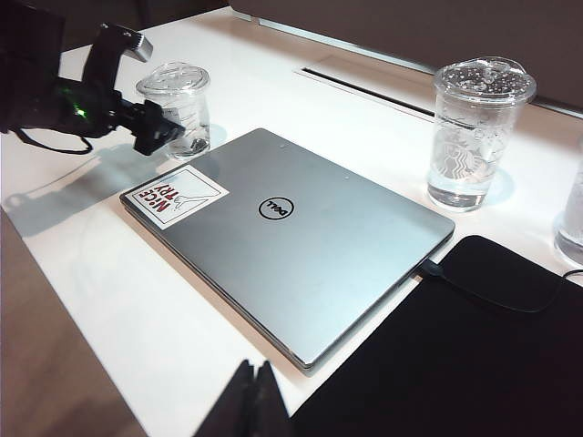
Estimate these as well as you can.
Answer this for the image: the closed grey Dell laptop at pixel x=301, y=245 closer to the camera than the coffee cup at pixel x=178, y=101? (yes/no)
yes
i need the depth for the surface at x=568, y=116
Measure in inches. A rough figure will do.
25 inches
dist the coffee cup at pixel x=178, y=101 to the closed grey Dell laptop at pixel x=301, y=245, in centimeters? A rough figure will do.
26 centimeters
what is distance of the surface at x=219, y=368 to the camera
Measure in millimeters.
345 millimeters
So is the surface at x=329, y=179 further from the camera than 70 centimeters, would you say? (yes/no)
no
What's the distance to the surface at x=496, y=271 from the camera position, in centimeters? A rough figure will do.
41 centimeters
